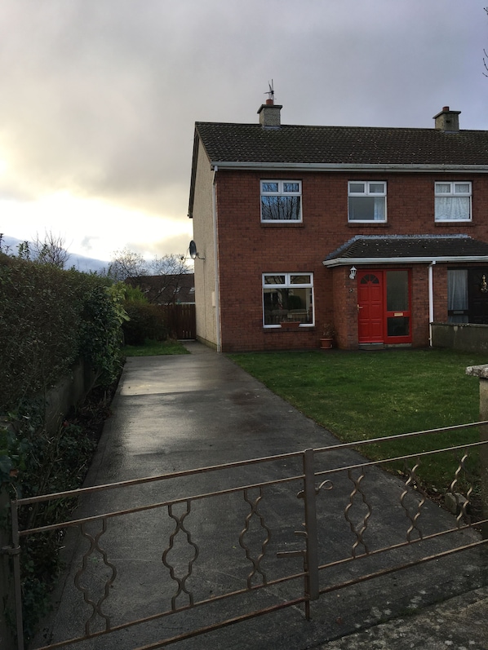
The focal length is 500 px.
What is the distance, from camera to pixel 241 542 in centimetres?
277

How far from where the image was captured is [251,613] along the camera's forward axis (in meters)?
2.71

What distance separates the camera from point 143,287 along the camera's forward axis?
48.2 metres

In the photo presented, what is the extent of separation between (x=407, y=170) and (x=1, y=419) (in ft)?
55.6

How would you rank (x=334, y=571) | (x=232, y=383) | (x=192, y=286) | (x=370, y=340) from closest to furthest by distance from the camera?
(x=334, y=571)
(x=232, y=383)
(x=370, y=340)
(x=192, y=286)

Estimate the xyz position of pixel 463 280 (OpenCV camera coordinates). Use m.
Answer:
(7.32, -1.50, 16.86)

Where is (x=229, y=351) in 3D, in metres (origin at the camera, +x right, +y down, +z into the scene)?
(-0.48, 0.90, 16.91)

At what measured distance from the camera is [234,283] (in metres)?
16.8

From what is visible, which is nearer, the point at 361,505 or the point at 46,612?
the point at 46,612

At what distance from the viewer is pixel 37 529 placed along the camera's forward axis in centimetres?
235

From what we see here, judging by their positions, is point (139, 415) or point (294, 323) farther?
point (294, 323)

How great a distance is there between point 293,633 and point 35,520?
75.0 inches

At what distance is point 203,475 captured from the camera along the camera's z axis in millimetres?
5195

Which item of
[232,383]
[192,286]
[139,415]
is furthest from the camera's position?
[192,286]

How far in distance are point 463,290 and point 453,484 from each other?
14.9m

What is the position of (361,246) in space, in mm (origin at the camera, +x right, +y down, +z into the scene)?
(3861, -2565, 16516)

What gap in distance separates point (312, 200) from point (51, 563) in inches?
609

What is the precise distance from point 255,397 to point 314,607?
617 centimetres

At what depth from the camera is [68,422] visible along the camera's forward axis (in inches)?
254

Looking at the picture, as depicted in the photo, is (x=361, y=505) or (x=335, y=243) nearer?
(x=361, y=505)

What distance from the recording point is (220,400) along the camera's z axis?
9008mm

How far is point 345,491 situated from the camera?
470 centimetres

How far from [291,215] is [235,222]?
6.60 ft
